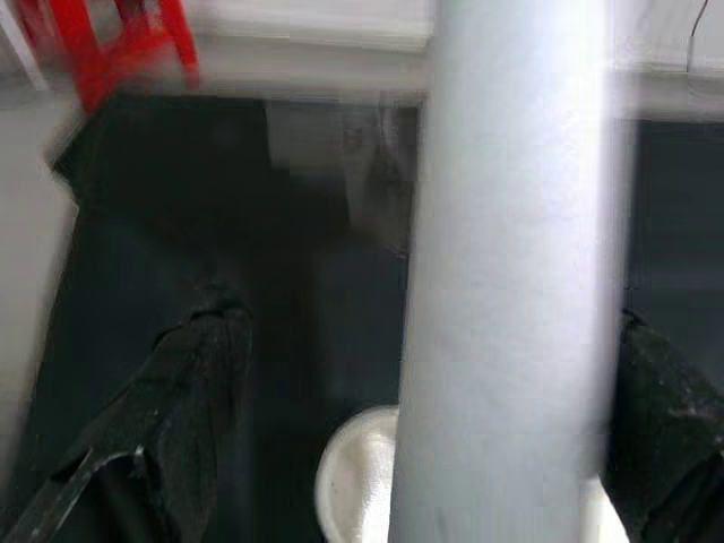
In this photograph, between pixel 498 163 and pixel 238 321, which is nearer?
pixel 498 163

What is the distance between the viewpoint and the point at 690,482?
61 millimetres

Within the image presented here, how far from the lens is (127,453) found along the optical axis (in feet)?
0.188

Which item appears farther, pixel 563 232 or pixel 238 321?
pixel 238 321

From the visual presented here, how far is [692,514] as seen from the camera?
61 millimetres

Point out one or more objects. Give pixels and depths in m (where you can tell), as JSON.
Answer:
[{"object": "red stool", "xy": [137, 46]}, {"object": "empty corner socket", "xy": [351, 482], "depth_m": 0.189}]

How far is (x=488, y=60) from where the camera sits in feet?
0.213

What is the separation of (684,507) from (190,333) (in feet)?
0.261

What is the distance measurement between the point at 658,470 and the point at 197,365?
0.231 ft

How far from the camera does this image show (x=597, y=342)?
0.200 feet

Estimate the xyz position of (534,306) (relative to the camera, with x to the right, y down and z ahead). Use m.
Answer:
(0.022, 0.005, 0.058)

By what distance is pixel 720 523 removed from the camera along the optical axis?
6.1cm

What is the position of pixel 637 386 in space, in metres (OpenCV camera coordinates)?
(0.043, 0.019, 0.071)

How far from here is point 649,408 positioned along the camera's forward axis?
67 mm

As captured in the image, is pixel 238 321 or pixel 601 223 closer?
pixel 601 223

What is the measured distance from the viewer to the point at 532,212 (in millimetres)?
58

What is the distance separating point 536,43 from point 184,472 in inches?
3.13
